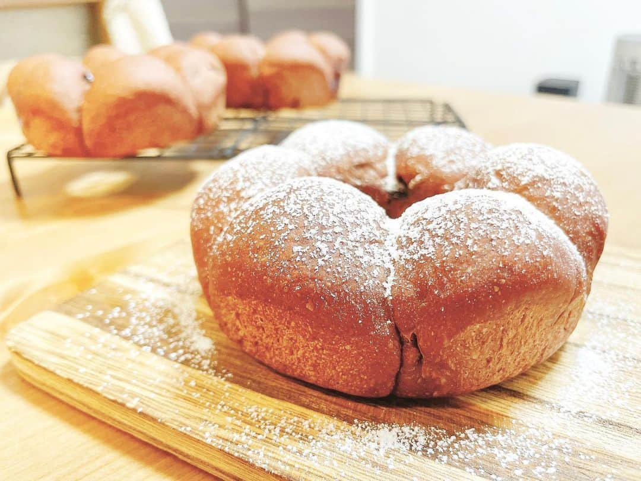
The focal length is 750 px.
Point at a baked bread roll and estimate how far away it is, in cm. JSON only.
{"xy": [399, 269], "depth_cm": 29.4}
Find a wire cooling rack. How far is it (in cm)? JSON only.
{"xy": [272, 130], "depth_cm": 60.8}
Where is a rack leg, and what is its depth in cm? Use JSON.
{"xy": [14, 178], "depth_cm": 49.9}
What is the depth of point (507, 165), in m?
0.327
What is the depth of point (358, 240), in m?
0.298
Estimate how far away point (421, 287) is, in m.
0.288
